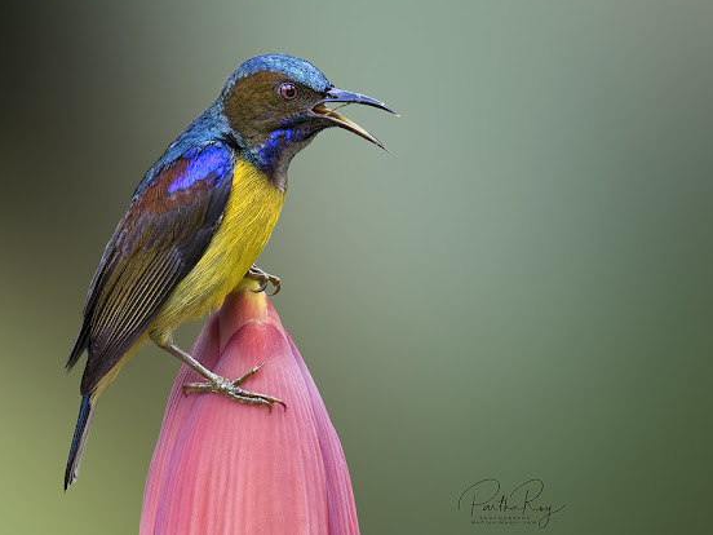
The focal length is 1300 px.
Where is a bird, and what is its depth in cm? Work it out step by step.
Position in the image: (203, 225)
Endpoints: (63, 489), (308, 62)
Span in the image = √((308 − 63)² + (489 − 62)²) = 492 px
True span ≈ 11.0 cm
Depth = focal length × true span ÷ span in the image = 1300 × 11.0 ÷ 492 = 29.1 cm
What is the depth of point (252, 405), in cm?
25.8
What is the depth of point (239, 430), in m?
0.256
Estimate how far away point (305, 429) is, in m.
0.256
